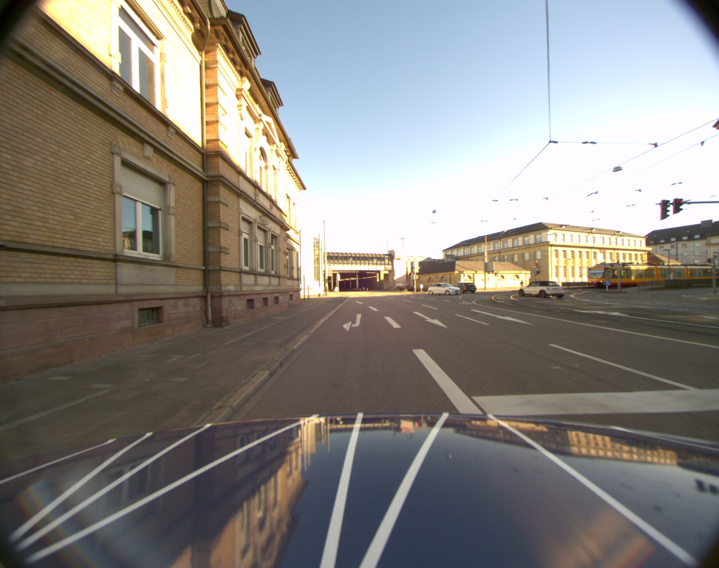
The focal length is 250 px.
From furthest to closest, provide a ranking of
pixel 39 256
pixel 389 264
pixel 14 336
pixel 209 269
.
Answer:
pixel 389 264, pixel 209 269, pixel 39 256, pixel 14 336

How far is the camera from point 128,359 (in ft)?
17.4

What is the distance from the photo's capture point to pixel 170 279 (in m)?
7.02

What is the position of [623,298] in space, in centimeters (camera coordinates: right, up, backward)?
(2143, -98, -2058)

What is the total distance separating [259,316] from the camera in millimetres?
11436

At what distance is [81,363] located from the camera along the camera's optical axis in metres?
4.68

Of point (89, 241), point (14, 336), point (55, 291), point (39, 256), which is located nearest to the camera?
point (14, 336)

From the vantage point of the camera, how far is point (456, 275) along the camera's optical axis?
4747cm

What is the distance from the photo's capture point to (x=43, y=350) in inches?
166

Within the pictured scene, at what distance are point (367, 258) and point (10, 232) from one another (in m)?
68.1

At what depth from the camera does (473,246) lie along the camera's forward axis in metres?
77.3

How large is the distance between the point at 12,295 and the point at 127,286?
186 centimetres

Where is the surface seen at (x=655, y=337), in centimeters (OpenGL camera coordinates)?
(791, -135, -679)

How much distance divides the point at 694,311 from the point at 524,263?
185 feet

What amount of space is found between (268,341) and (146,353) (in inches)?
106

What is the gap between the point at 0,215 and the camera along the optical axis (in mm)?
3788

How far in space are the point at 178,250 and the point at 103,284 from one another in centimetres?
241

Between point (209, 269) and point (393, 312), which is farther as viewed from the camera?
point (393, 312)

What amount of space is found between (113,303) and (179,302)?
197 centimetres

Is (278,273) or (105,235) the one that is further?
(278,273)

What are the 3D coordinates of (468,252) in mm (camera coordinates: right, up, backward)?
(33678, 10660, -79408)

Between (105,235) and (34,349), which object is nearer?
(34,349)

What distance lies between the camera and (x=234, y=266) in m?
9.58
